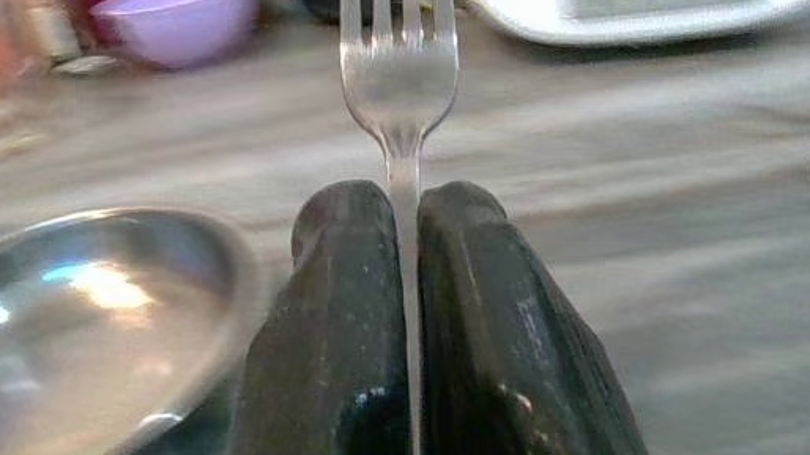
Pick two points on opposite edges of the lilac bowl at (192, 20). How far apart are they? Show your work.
Physical size ≈ 13.1 cm
Edge pixels: (121, 38), (257, 4)
Size in pixels = √((257 - 121)² + (38 - 4)²) = 140 px
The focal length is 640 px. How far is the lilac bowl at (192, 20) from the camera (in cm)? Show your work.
Distance from the camera = focal length × physical size / size in pixels = 640 × 13.1 / 140 = 59.9 cm
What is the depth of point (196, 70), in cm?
57.5
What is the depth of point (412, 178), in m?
0.118
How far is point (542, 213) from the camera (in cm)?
27.2
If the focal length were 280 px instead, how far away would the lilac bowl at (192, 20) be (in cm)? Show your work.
Distance from the camera = focal length × physical size / size in pixels = 280 × 13.1 / 140 = 26.2 cm
